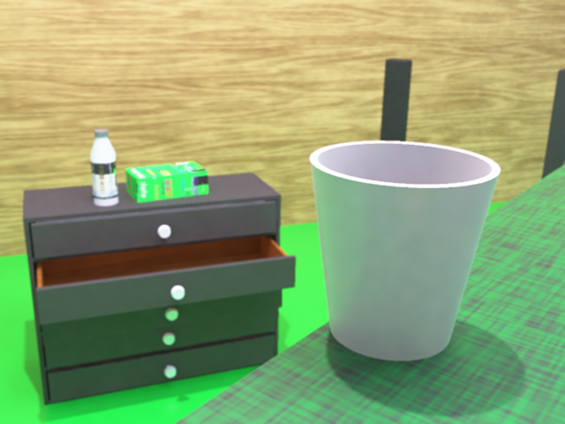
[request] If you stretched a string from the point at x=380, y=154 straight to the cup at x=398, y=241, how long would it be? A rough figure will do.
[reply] around 0.08 m
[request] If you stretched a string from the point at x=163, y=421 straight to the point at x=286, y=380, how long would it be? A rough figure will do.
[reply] around 1.27 m
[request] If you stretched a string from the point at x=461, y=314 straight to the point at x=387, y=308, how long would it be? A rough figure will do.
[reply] around 0.08 m
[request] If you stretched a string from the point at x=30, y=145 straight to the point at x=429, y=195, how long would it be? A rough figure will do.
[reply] around 2.23 m
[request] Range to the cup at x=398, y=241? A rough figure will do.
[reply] around 0.26 m
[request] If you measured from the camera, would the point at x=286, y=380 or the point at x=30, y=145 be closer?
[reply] the point at x=286, y=380
